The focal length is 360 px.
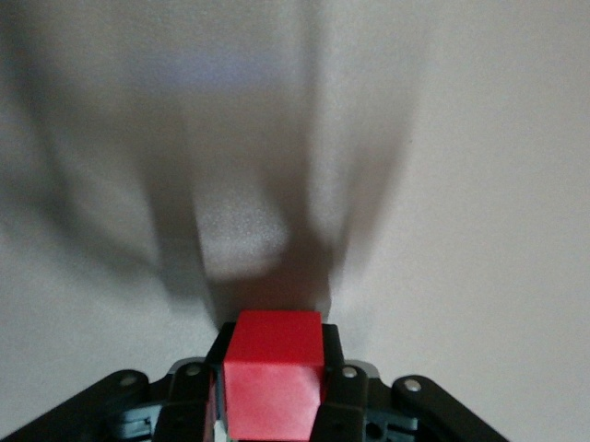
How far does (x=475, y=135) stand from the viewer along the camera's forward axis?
12.2 cm

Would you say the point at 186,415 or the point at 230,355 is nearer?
the point at 186,415

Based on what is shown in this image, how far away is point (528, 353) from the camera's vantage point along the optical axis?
19.0cm

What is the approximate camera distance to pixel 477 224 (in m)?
0.14

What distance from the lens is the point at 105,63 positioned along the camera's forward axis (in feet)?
0.32

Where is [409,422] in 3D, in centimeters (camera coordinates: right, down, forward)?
(3.2, 5.6, 10.0)

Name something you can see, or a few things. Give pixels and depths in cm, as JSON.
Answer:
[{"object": "red cube", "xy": [273, 373], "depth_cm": 11.4}]

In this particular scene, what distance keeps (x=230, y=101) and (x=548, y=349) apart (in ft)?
0.67

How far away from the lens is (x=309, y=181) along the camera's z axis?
4.87 inches

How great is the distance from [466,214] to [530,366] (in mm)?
120

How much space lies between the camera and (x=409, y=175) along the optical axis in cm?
12.7

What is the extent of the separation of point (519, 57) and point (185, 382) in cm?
14.4

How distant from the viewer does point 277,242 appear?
135mm

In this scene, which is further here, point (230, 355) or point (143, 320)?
point (143, 320)

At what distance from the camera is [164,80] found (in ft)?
0.33

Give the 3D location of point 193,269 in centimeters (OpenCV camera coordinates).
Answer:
(-4.0, 1.7, 13.7)

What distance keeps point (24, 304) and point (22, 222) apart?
0.04 metres
